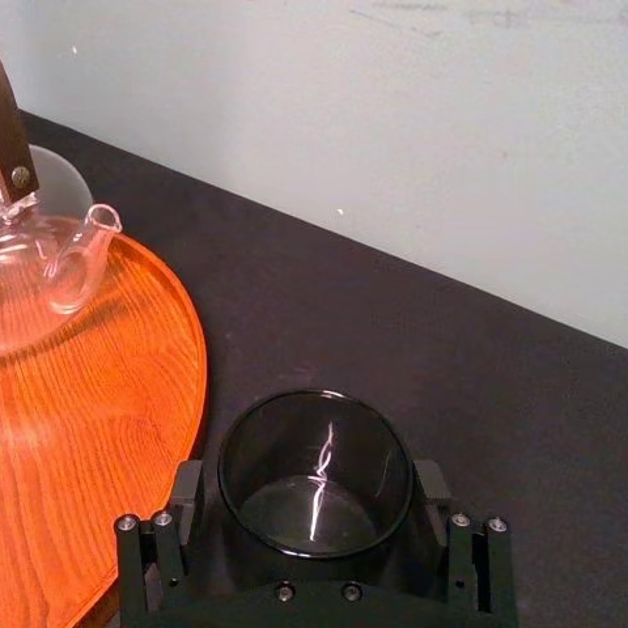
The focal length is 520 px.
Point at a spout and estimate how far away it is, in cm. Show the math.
Position in the image: (75, 274)
Endpoints: (65, 246), (104, 274)
Size in pixels = √((104 - 65)² + (274 - 246)²) = 48 px
Actual size ≈ 2.4 cm
Depth = focal length · actual size / size in pixels = 520 · 2.4 / 48 = 26.0 cm
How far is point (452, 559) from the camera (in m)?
0.144
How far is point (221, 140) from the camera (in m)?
0.422
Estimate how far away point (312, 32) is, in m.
0.329
